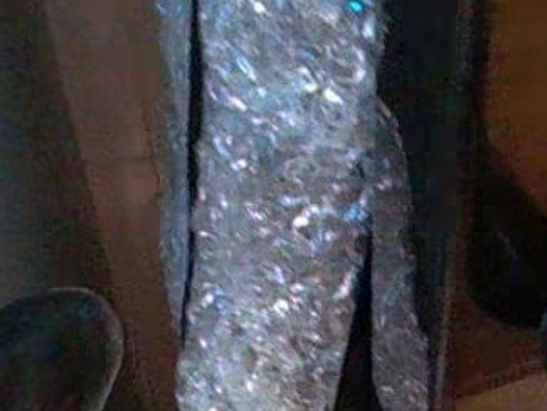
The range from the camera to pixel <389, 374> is 0.108 m.
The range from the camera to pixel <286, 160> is 0.110 m.
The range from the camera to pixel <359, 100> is 0.102 m.
